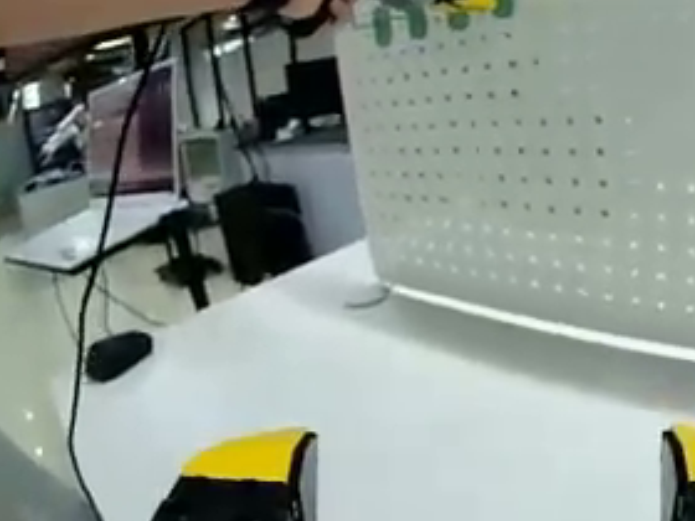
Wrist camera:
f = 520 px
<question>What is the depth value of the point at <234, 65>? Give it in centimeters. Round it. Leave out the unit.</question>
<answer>552</answer>
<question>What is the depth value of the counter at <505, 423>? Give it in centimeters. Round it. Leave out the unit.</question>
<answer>37</answer>
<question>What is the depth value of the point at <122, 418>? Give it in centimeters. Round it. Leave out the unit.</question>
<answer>49</answer>
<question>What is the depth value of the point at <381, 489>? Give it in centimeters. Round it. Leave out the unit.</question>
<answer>34</answer>
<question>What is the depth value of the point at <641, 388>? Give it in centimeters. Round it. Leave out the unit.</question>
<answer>36</answer>
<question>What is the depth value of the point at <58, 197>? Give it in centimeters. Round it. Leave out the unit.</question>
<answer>363</answer>
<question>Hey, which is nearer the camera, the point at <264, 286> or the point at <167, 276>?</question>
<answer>point at <264, 286></answer>
